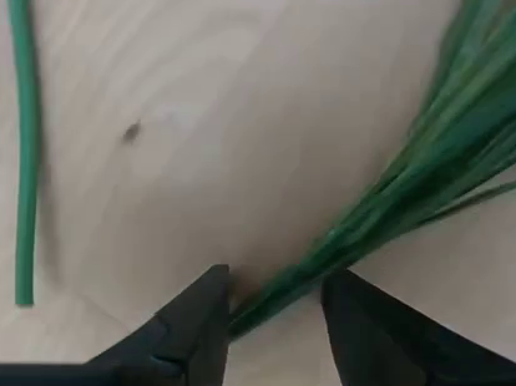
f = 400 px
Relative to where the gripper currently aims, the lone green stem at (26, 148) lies 2.5 in left and 1.4 in up.
